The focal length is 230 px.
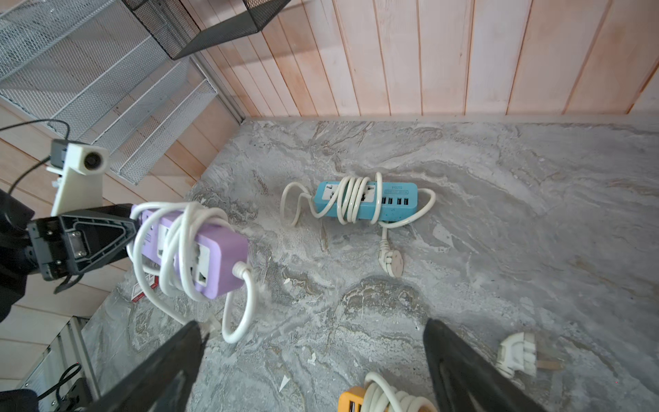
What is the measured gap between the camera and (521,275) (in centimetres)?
27.5

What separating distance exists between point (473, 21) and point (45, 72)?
770 mm

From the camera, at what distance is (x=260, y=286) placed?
42.4 cm

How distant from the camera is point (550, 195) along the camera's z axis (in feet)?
1.004

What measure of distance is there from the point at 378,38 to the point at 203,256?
1.504 feet

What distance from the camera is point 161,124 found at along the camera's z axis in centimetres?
58.0

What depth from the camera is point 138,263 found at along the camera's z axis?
244mm

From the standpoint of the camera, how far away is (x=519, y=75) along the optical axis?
1.189 ft

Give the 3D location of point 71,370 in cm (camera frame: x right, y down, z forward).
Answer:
(-54.6, 34.9, 51.2)

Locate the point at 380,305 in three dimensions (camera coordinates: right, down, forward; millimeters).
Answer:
(90, 134, 323)

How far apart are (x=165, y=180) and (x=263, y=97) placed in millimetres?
394

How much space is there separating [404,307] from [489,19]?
40.4cm

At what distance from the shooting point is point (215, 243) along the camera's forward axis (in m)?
0.187

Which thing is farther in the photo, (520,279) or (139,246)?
(520,279)

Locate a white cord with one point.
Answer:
[178, 246]

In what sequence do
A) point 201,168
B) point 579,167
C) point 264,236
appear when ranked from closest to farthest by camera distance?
point 579,167, point 264,236, point 201,168

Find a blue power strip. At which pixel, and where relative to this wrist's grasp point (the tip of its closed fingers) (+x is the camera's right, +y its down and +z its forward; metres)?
(368, 201), offset (0.079, -0.053, 0.261)

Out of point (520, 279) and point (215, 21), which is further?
point (215, 21)

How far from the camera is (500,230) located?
0.309 m
